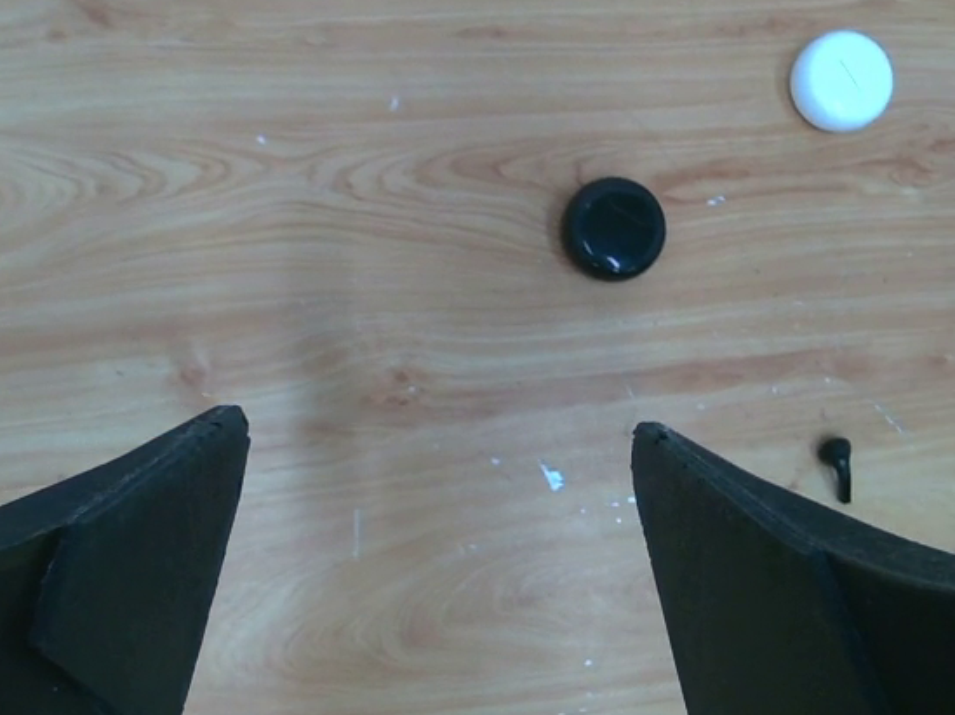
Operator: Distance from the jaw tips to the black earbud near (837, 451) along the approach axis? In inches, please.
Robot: 3.6in.
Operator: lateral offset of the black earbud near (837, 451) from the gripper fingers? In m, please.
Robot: Right 0.192m.
